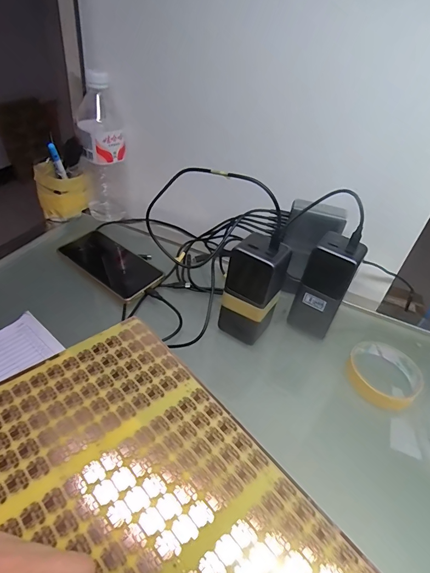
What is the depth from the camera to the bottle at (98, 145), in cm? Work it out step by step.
Opposite edges: (91, 70), (114, 220)
Real size parallel to the image plane ≈ 24.1 cm
Size in pixels = sqrt((114 - 91)^2 + (220 - 70)^2) = 152 px
Focal length ≈ 360 px
Depth = focal length * real size / size in pixels = 360 * 24.1 / 152 = 57.1 cm
